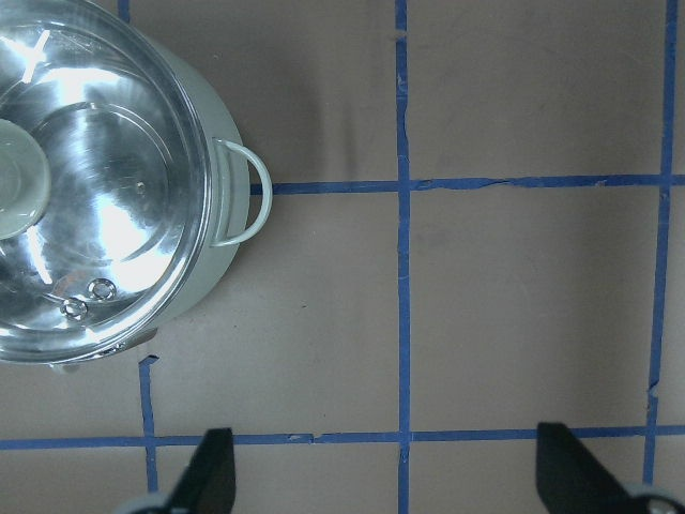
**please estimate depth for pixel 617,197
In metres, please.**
0.451 metres.

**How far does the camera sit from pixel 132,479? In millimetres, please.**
483 millimetres.

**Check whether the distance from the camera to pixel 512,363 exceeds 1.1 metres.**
No.

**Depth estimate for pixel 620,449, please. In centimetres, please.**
47.8 centimetres.

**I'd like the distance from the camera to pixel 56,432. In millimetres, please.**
478 millimetres.

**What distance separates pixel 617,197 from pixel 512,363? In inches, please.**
7.1 inches.

